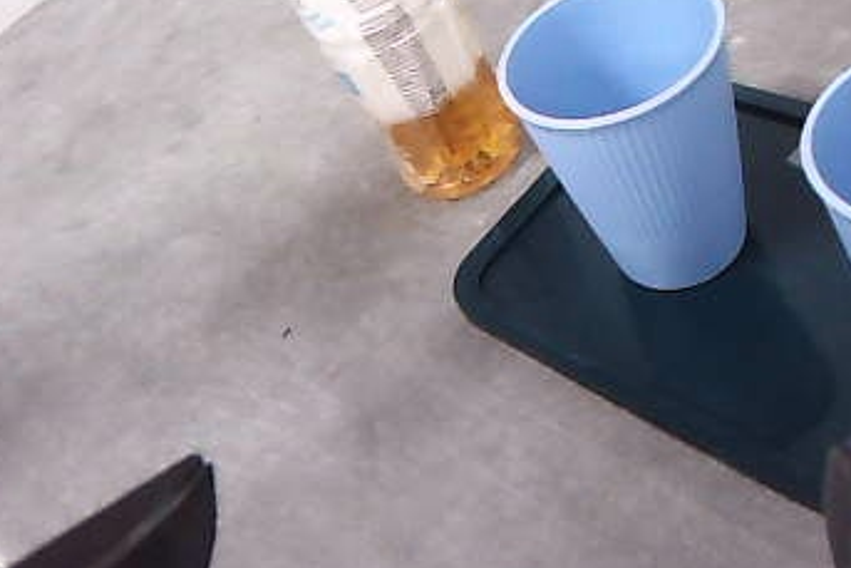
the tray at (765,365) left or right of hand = Right
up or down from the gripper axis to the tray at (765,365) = Down
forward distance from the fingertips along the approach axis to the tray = 0.254 m
